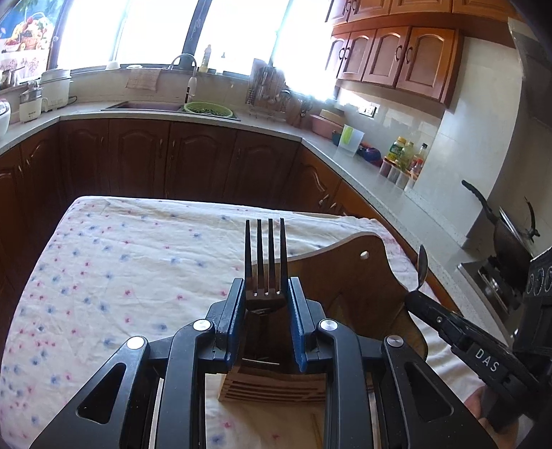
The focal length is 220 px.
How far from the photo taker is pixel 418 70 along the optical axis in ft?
2.251

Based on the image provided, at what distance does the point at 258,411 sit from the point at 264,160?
3.870 ft

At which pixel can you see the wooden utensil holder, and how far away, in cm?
(350, 297), 15.6 cm

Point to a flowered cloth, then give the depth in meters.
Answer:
[113, 272], 0.240 meters

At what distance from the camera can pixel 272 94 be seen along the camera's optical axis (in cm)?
130.2

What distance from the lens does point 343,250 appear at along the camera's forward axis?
5.48 inches

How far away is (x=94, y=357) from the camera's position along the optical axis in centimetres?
14.2

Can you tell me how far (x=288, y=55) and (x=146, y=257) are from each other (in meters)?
1.901

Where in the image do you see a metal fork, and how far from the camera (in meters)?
(266, 296), 0.115 meters

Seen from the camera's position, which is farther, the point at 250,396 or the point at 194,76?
the point at 194,76

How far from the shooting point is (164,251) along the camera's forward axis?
0.304 meters

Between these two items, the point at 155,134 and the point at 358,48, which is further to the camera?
the point at 358,48

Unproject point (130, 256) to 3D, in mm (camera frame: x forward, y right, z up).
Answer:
(273, -212, -47)

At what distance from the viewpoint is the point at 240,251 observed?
35.9 cm

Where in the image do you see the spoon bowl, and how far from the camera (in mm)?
(423, 261), 156 mm

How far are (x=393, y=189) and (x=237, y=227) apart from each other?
2.514 feet

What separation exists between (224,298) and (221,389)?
0.148m

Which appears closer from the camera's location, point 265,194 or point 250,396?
point 250,396

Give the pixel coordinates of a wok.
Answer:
(508,236)

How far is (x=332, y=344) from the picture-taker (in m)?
0.069

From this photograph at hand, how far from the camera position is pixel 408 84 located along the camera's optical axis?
75.6 centimetres

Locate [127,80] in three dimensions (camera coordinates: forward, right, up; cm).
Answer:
(107.4, -104.3, 104.5)

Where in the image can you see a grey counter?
[364, 164]
